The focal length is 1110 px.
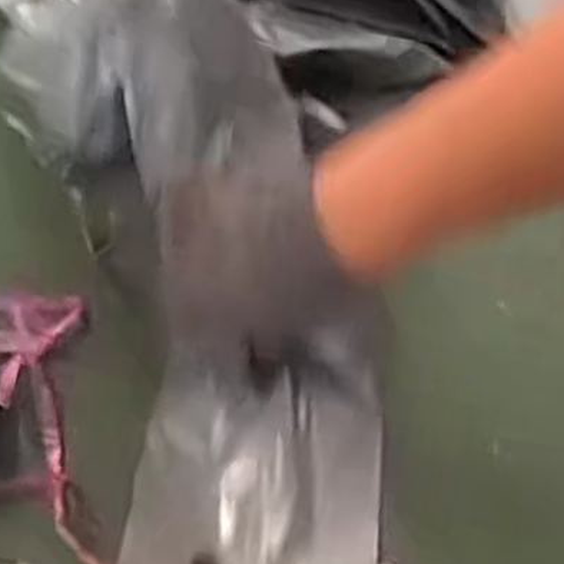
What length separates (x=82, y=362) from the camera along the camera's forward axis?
2.158 ft

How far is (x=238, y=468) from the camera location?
62.2 centimetres

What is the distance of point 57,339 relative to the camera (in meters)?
0.66

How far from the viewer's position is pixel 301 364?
64.4 cm

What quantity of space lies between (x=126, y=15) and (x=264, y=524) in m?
0.28

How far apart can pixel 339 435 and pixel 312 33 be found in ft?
0.86

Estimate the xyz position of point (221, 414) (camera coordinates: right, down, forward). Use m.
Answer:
(-0.035, 0.076, 0.638)

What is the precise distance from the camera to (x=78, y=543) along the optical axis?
596mm

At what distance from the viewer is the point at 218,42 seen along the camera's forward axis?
0.61m

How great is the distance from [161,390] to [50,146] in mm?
154

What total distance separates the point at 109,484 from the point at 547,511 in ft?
1.03

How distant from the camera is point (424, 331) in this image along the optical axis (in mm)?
731

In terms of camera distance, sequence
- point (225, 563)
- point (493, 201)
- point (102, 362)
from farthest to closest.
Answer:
point (102, 362) > point (225, 563) > point (493, 201)

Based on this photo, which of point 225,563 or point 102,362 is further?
point 102,362

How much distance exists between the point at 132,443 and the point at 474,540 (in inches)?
10.88

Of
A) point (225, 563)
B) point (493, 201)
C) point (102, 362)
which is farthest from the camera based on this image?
point (102, 362)

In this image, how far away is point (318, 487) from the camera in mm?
624

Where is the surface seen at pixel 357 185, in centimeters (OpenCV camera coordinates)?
(3.1, -3.9, 47.5)

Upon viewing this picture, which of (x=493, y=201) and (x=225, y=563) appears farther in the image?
(x=225, y=563)

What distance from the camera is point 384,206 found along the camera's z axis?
470 mm

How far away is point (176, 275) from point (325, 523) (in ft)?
0.55

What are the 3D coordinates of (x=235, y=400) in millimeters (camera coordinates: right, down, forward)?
(-27, 68, 640)

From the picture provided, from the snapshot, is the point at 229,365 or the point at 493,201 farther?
the point at 229,365
